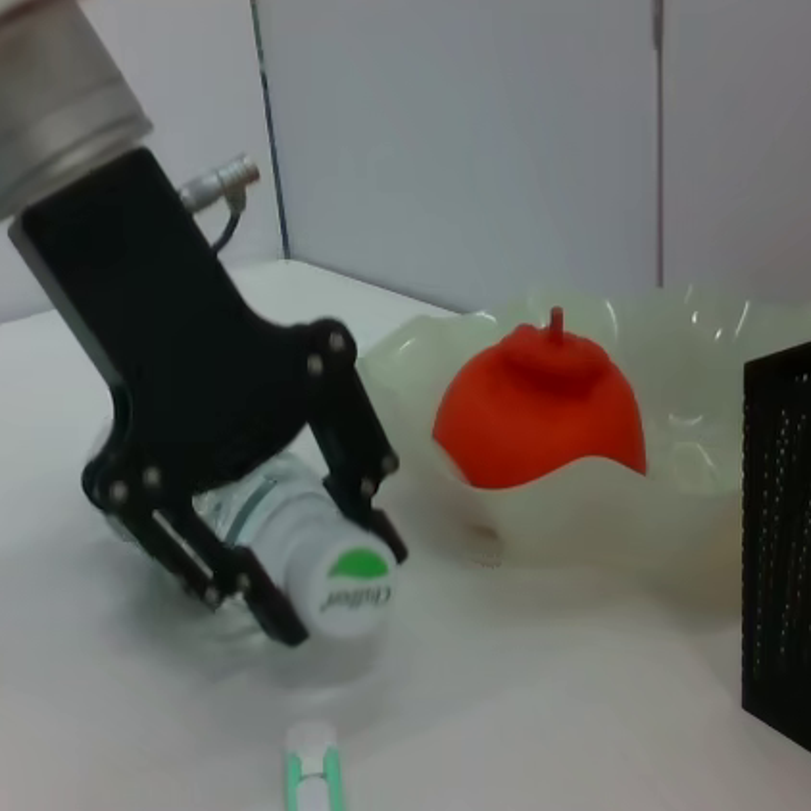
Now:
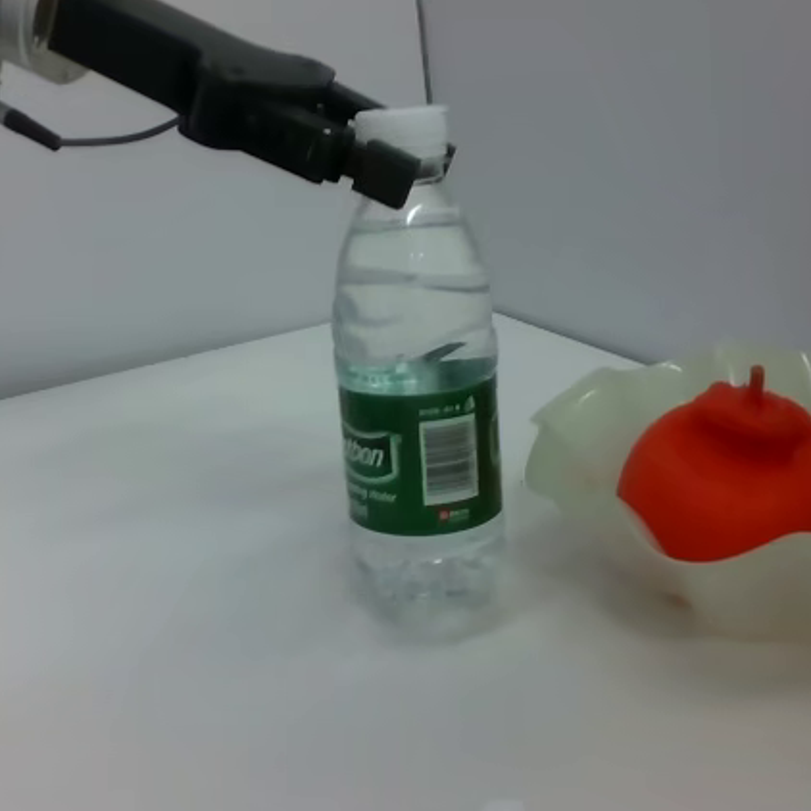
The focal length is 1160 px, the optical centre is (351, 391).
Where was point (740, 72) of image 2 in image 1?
[549, 30]
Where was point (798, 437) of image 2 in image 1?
[595, 373]
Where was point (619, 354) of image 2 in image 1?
[448, 309]
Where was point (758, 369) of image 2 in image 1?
[557, 311]
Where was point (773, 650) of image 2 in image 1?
[572, 572]
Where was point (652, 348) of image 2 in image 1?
[474, 301]
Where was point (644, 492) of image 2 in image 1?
[454, 431]
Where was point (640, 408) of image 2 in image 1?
[458, 354]
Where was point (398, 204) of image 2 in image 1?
moved
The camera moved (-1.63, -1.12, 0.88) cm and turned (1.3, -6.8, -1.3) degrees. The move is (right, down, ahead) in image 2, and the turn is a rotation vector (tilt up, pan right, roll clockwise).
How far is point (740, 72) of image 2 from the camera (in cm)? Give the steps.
In image 1: (549, 30)
Lens distortion: small
Without the rotation = (549, 30) rotated by (-1.3, 6.8, 1.3) degrees = (701, 55)
Shift in x = 701 - 740 = -39 px
Pixels from centre = 701 - 351 = 350 px
Depth = (focal length * move right - pixels from centre * move ahead) / shift = (1160 * (-1.63) - 350 * 0.88) / (-39) = (-1890.8 - 308) / (-39) = -2198.8 / (-39) = 56.4 cm
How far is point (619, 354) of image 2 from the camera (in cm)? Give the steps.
In image 1: (448, 309)
Lens distortion: small
Without the rotation = (448, 309) rotated by (-1.3, 6.8, 1.3) degrees = (590, 338)
Shift in x = 590 - 619 = -29 px
Pixels from centre = 590 - 351 = 239 px
Depth = (focal length * move right - pixels from centre * move ahead) / shift = (1160 * (-1.63) - 239 * 0.88) / (-29) = (-1890.8 - 210.32) / (-29) = -2101.12 / (-29) = 72.5 cm
